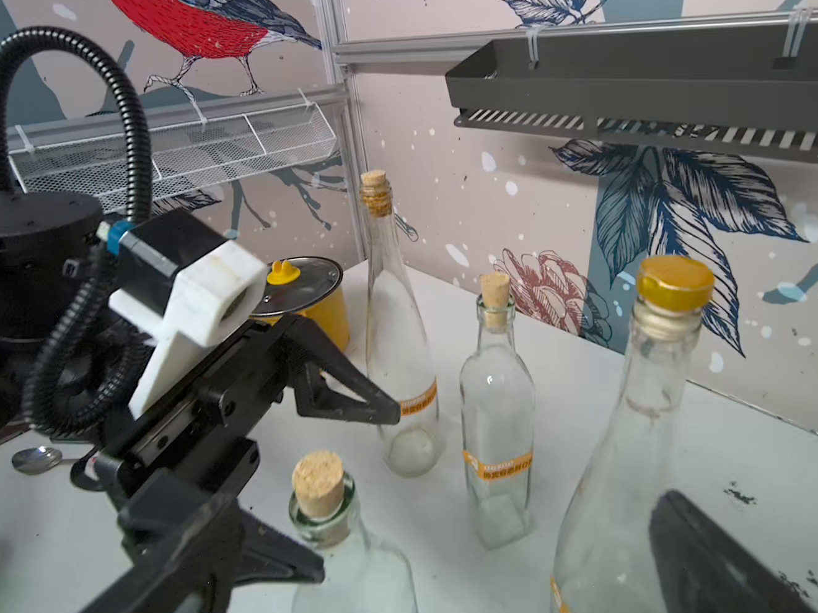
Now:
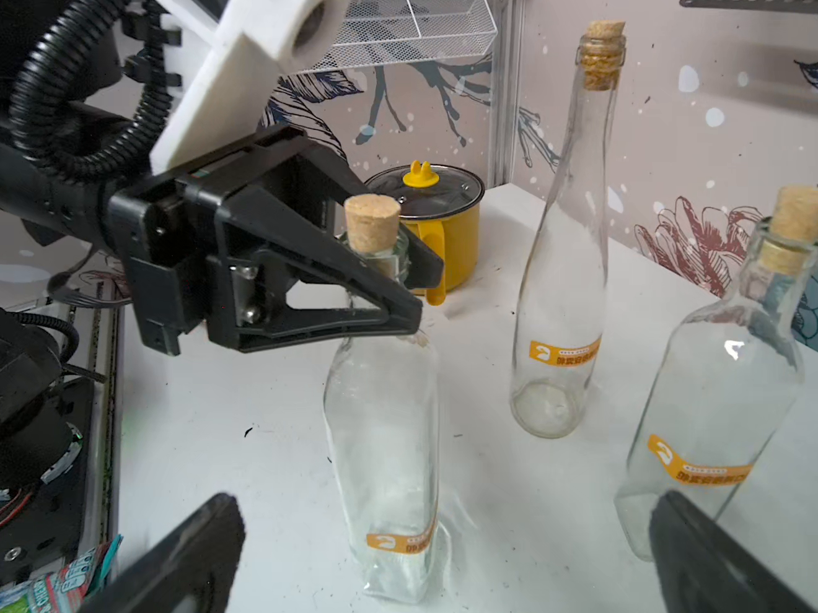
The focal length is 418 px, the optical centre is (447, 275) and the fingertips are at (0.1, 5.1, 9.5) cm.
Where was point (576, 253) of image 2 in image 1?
[399, 326]
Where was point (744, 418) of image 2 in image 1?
[514, 423]
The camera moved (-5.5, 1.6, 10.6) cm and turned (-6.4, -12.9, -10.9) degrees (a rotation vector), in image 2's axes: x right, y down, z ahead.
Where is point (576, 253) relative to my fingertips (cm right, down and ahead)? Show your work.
Same point in image 1: (399, 326)
Lens distortion: small
Corrected for the turn = (399, 326) rotated by (6.4, 12.9, 10.9) degrees = (489, 278)
Shift in x = 489 - 576 = -87 px
Pixels from centre = 489 - 447 = 42 px
Depth = (focal length · move right - pixels from centre · move ahead) / shift = (418 · (-5.5) - 42 · 10.6) / (-87) = (-2299 - 445.2) / (-87) = -2744.2 / (-87) = 31.5 cm
Right of the camera ≈ 9.7 cm
Down from the camera ≈ -1.5 cm
From the fingertips = (right, down, depth) - fingertips = (9.7, -1.5, 31.5) - (0.1, 5.1, 9.5) = (9.6, -6.6, 22.0) cm
Would the fingertips close on that exact spot? no
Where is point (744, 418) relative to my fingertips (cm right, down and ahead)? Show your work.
Same point in image 1: (514, 423)
Lens distortion: small
Corrected for the turn = (514, 423) rotated by (6.4, 12.9, 10.9) degrees = (585, 398)
Shift in x = 585 - 744 = -159 px
Pixels from centre = 585 - 447 = 138 px
Depth = (focal length · move right - pixels from centre · move ahead) / shift = (418 · (-5.5) - 138 · 10.6) / (-159) = (-2299 - 1462.8) / (-159) = -3761.8 / (-159) = 23.7 cm
Right of the camera ≈ 16.9 cm
Down from the camera ≈ 7.6 cm
From the fingertips = (right, down, depth) - fingertips = (16.9, 7.6, 23.7) - (0.1, 5.1, 9.5) = (16.8, 2.5, 14.2) cm
Would the fingertips close on that exact spot? no
